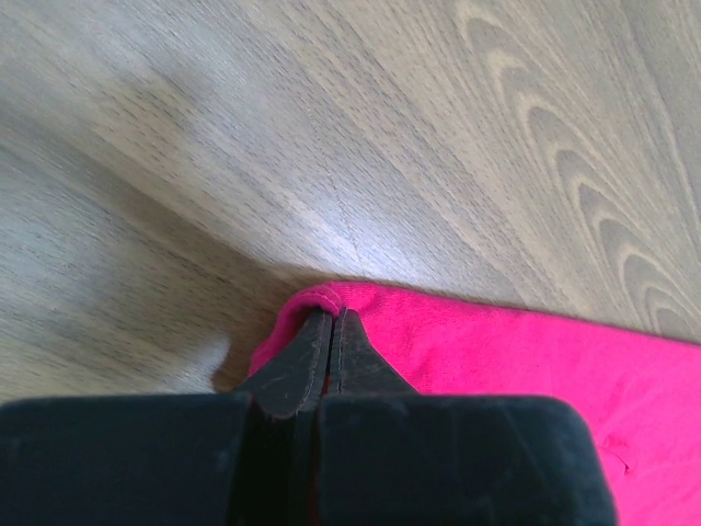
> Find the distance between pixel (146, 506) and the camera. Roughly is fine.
around 3 centimeters
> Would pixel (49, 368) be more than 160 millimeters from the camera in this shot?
no
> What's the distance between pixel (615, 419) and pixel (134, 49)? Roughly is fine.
around 30 centimeters
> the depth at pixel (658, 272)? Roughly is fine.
around 25 centimeters
